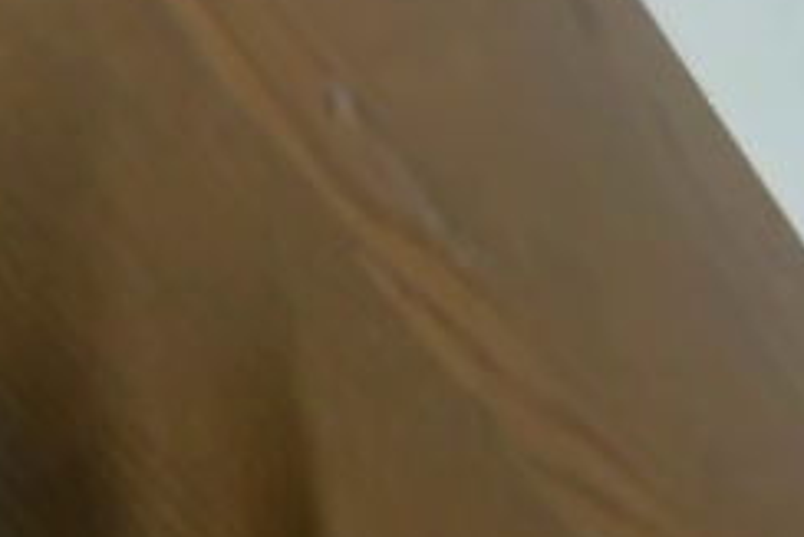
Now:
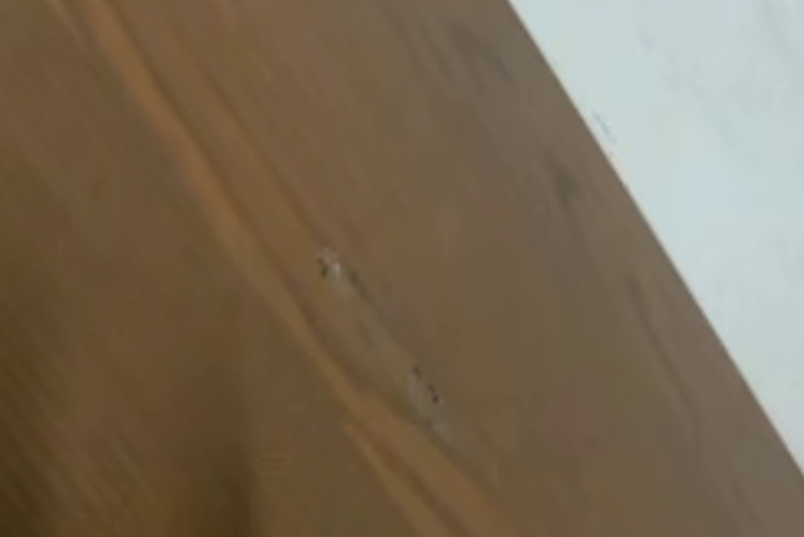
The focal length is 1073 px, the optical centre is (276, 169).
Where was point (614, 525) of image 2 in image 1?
[643, 348]
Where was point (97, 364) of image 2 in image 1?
[90, 203]
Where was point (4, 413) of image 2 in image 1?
out of view
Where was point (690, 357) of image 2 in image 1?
[721, 181]
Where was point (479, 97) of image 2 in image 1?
out of view
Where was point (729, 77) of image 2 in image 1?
out of view
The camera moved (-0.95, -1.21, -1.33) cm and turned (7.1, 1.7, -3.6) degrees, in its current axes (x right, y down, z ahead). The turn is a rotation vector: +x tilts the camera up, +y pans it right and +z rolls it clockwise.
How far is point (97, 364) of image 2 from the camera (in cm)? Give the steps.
Same point in image 1: (90, 203)
Lens distortion: small
Without the rotation = (90, 203) rotated by (-7.1, -1.7, 3.6) degrees = (49, 325)
Parallax in x = 49 - 97 = -48 px
Pixels from centre = 49 - 276 = -227 px
Depth = (focal length · move right - pixels from centre · move ahead) / parallax = (1073 · (-0.95) - (-227) · (-1.33)) / (-48) = (-1019.35 - 301.91) / (-48) = -1321.26 / (-48) = 27.5 cm
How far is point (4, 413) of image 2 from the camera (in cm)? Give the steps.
Same point in image 1: out of view, so can't triangulate
Estimated depth ≈ 24.8 cm
